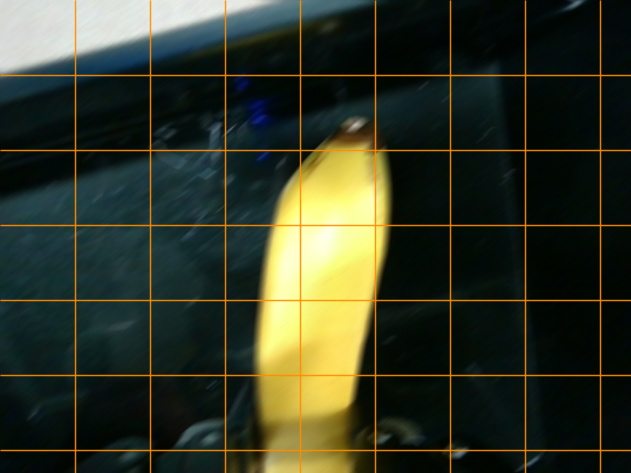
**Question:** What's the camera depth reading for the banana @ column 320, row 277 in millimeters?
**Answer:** about 125 millimeters

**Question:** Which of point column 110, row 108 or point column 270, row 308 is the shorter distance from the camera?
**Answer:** point column 110, row 108

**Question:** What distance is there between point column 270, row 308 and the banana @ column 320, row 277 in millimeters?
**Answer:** about 18 millimeters

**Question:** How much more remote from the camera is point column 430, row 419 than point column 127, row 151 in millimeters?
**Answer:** about 54 millimeters

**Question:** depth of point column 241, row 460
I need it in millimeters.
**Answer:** about 126 millimeters

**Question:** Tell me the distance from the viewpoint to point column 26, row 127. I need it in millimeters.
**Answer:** about 98 millimeters

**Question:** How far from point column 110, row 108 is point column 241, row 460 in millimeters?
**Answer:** about 100 millimeters

